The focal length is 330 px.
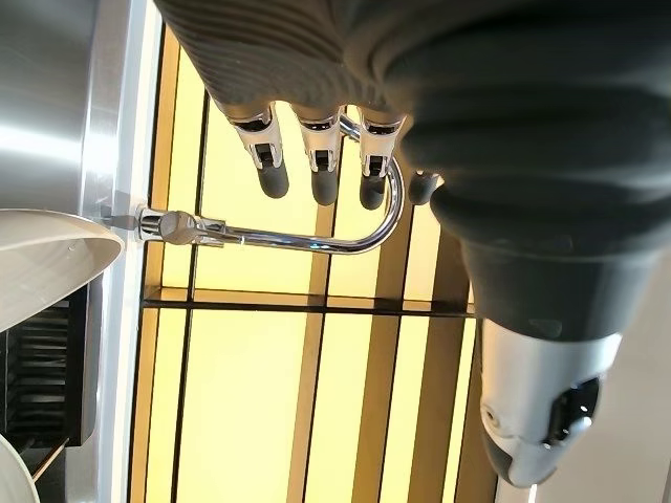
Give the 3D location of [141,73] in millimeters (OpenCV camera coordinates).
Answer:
(-242, -235, 393)

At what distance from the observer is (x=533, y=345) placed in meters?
0.07

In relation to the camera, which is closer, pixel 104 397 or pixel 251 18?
pixel 251 18

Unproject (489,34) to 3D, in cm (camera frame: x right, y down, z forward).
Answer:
(2.0, -3.2, 4.5)

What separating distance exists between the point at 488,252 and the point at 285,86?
0.07 m

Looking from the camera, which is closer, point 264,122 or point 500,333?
point 500,333

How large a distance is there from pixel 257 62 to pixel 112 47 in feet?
1.36

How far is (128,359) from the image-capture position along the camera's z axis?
46.4 cm

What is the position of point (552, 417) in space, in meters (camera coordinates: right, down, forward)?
(0.045, 0.032, 0.071)

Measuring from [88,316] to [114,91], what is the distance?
253 millimetres

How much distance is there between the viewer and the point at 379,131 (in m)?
0.15

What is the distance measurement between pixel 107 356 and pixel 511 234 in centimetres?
48.8

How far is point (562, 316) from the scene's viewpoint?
0.06 m

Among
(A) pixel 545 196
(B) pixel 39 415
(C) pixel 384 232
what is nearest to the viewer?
(A) pixel 545 196

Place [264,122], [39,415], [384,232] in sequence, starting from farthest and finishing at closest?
[384,232] → [39,415] → [264,122]

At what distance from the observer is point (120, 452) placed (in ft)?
1.53

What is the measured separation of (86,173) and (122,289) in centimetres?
14.6

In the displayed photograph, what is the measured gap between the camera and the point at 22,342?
334 mm

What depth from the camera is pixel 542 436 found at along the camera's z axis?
0.07 metres

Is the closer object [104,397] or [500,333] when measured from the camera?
[500,333]

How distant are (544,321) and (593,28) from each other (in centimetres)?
4.6

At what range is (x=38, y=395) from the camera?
1.136 feet

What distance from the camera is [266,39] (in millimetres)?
69
